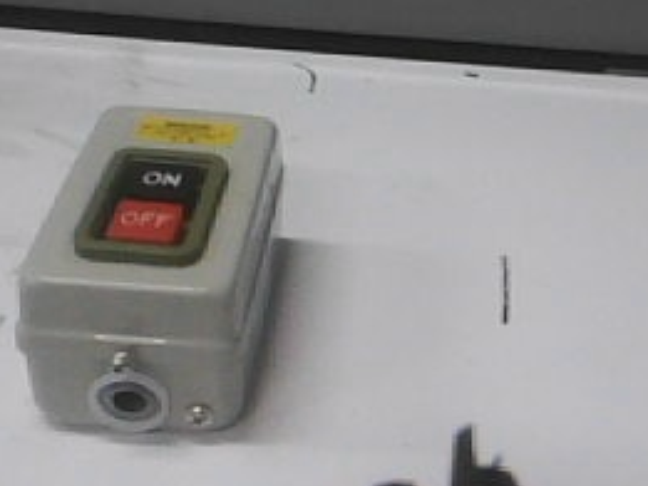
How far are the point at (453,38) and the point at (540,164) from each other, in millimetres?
roughly 98 millimetres

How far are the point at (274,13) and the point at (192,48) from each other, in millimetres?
roughly 39 millimetres

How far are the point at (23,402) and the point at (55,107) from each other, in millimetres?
roughly 173 millimetres

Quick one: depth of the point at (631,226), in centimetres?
roughly 43.0 centimetres

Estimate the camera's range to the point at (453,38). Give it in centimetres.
roughly 53.6 centimetres

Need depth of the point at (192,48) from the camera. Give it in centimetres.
roughly 53.7 centimetres

